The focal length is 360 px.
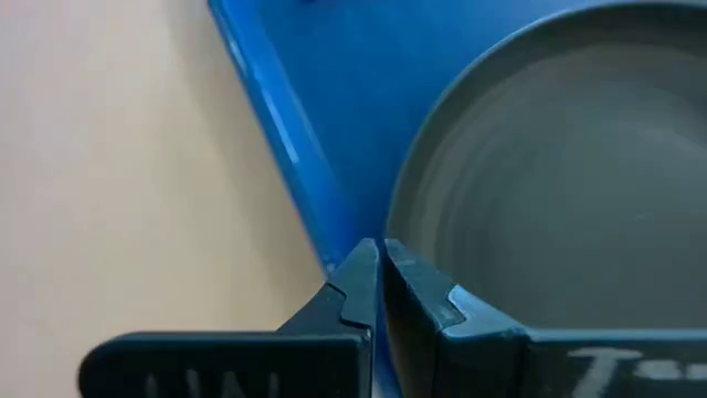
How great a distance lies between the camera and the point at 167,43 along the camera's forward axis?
211 millimetres

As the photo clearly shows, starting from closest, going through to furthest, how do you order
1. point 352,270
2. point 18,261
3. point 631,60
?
point 352,270
point 631,60
point 18,261

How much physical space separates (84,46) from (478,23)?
23.1 cm

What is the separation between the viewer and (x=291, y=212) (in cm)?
19.4

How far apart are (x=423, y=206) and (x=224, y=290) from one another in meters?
0.113

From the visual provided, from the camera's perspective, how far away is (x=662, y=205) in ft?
0.536

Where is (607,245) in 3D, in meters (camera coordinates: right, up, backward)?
(0.119, -0.022, -0.165)

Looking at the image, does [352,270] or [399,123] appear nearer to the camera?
[352,270]

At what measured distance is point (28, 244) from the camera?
0.644 ft

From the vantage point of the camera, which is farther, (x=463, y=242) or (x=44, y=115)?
(x=44, y=115)

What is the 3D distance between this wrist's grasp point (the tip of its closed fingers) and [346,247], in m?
0.066

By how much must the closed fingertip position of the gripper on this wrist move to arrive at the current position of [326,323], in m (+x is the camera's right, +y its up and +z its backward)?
(-0.015, -0.002, 0.049)

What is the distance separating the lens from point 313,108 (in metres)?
0.198

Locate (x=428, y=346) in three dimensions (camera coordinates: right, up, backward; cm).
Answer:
(1.4, -2.7, -6.6)

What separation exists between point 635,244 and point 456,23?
144 millimetres

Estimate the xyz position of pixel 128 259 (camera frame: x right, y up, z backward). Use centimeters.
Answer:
(-12.1, -3.3, -19.4)

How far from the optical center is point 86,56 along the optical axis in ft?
0.694

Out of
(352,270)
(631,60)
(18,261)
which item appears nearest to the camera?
(352,270)

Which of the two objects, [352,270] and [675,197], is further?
[675,197]

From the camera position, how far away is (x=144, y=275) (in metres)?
0.192

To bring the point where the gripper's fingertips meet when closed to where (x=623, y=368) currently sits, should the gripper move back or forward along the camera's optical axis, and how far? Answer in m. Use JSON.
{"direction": "back", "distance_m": 0.073}

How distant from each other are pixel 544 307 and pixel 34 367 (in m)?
0.258

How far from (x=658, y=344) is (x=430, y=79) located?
0.182m

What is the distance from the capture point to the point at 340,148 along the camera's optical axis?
19.5 cm

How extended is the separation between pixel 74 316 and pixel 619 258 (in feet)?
0.903

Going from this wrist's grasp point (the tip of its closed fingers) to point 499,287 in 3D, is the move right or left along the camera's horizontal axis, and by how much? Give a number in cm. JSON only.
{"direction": "right", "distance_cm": 5.8}

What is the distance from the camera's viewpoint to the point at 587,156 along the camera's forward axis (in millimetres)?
164
